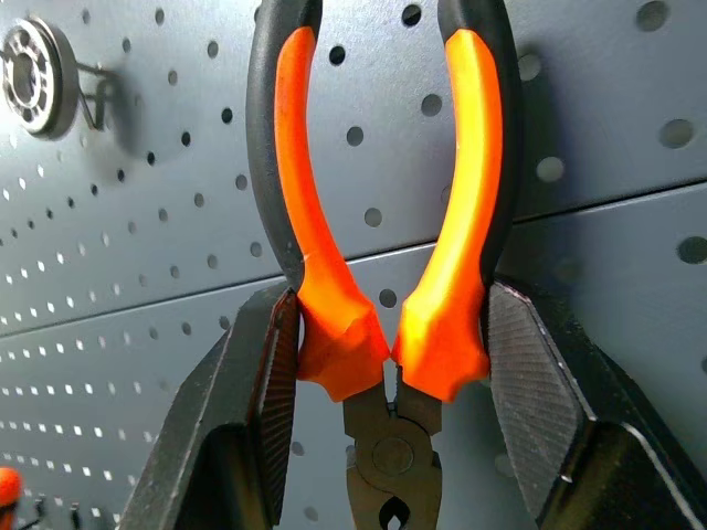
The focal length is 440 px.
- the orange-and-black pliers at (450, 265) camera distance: 8cm
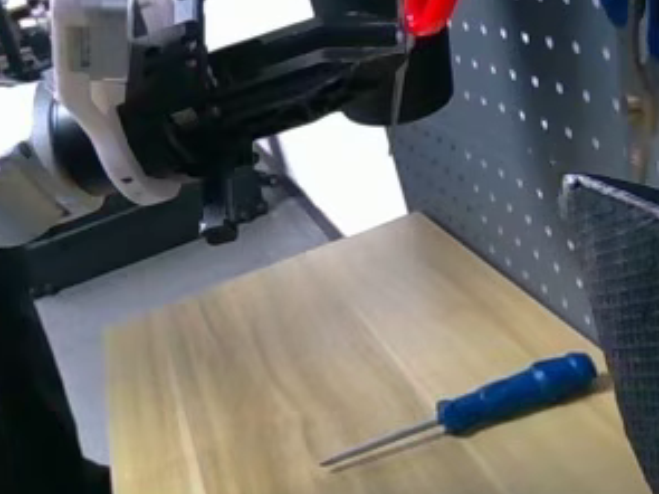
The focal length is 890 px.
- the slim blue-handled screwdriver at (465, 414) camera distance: 49cm
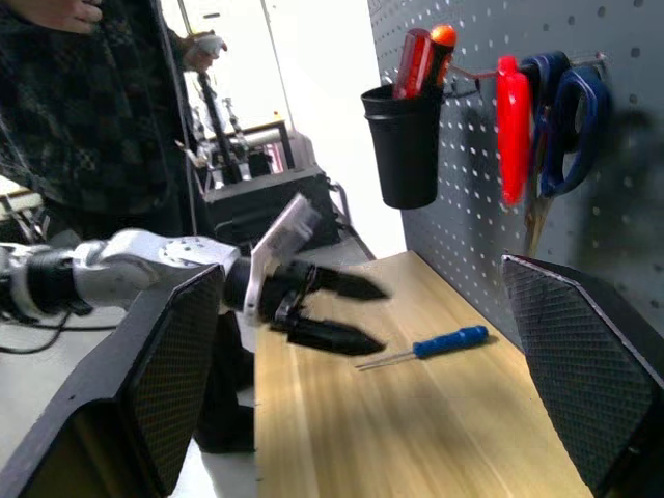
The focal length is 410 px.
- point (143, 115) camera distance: 83cm
